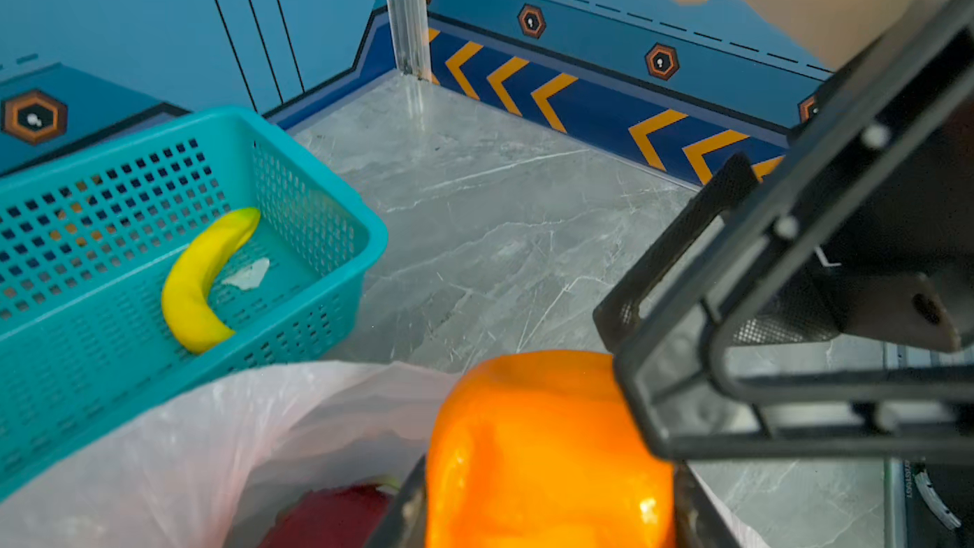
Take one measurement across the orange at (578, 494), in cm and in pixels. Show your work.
True size ≈ 4.1 cm
Edges: (427, 494), (672, 494)
Size in pixels = 672 - 427 = 245 px
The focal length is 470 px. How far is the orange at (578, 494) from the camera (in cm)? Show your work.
Depth = focal length × true size / size in pixels = 470 × 4.1 / 245 = 7.9 cm
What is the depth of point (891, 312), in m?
0.130
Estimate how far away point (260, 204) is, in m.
0.482
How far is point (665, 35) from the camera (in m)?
0.598
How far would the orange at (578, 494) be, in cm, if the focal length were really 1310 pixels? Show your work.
Depth = focal length × true size / size in pixels = 1310 × 4.1 / 245 = 21.9 cm
